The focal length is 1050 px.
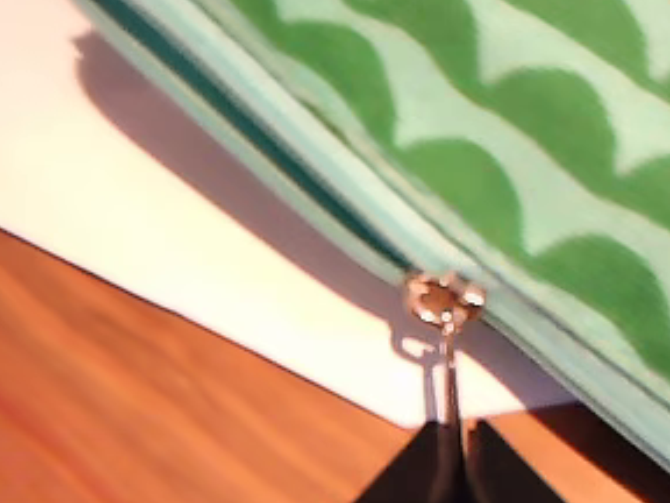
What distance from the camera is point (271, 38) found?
13.0 centimetres

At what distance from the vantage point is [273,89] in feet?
0.424

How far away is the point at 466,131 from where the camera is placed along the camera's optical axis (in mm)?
132

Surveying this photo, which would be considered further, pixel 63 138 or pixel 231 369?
pixel 63 138

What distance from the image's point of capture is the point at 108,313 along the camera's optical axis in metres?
0.163

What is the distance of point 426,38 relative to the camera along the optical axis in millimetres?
135

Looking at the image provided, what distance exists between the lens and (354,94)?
0.430 feet

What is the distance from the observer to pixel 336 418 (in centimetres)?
15.2

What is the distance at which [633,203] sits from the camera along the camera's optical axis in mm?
130

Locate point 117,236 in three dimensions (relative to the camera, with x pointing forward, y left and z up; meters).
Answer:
(0.169, 0.034, 0.002)

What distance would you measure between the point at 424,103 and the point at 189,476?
0.204 feet

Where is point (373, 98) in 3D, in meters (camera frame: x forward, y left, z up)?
(0.132, -0.005, 0.019)

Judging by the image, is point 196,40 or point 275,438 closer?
point 196,40

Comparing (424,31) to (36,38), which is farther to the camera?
(36,38)

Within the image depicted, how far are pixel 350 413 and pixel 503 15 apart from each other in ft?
0.197

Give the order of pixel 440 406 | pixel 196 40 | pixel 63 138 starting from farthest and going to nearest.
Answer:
pixel 63 138, pixel 440 406, pixel 196 40

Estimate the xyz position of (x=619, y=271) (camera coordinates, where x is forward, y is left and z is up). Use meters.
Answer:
(0.128, -0.035, -0.002)

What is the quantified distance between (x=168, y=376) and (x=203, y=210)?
0.028 meters

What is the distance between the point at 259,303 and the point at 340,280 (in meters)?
0.013

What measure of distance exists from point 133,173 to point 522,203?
2.81 inches

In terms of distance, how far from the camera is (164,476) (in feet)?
0.498

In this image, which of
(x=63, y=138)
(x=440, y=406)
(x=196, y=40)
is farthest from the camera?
(x=63, y=138)
